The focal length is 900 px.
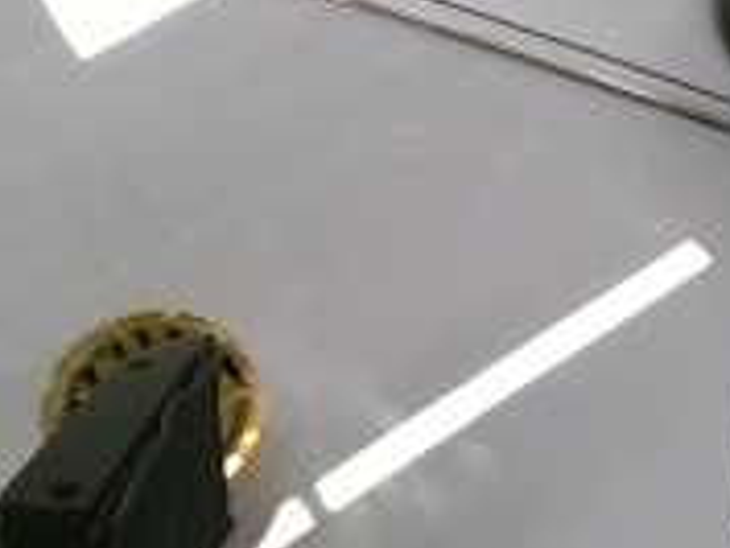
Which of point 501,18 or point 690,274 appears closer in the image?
point 690,274

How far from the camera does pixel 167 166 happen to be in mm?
203

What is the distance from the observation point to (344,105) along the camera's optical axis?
212 mm

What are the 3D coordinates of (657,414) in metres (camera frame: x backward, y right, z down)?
(-0.173, 0.058, 0.028)

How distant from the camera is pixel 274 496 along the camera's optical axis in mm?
165

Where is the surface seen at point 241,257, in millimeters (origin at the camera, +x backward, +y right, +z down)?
(-191, -26, -3)

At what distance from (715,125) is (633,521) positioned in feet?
0.32

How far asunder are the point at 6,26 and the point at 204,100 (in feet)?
0.18

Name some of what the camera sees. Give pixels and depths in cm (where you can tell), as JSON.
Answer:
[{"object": "lid", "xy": [463, 203], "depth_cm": 19.8}, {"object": "small gold round fitting", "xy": [113, 352]}]

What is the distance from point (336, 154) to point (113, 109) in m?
0.05

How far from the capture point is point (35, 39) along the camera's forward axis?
0.22 meters

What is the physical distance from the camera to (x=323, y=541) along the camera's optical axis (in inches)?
6.34

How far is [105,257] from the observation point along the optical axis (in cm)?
19.1

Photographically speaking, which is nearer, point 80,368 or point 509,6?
point 80,368

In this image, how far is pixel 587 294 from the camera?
7.33 inches

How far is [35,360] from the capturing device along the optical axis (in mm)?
179

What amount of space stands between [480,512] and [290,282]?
0.202ft

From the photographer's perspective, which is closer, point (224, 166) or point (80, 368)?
point (80, 368)
